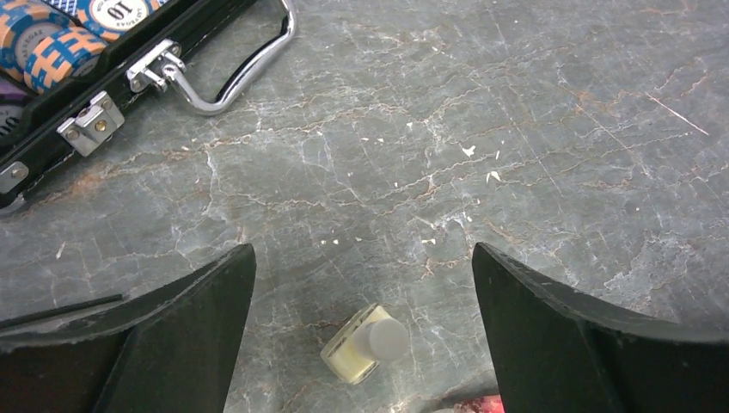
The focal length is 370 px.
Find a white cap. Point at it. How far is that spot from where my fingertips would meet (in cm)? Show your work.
Where the fingertips would meet: at (365, 254), depth ≈ 14.9 cm
White cap: at (381, 337), depth ≈ 13.8 cm
Forward = object depth - fingertip depth = 13.8 - 14.9 = -1.1 cm
Right of the fingertips ≈ 0.6 cm
Down from the fingertips ≈ 3.0 cm
Straight-line distance = √(forward² + right² + down²) = √((-1.1)² + 0.6² + 3.0²) = 3.3 cm
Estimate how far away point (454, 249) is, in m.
0.232
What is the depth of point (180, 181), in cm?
20.6
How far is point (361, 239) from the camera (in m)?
0.220
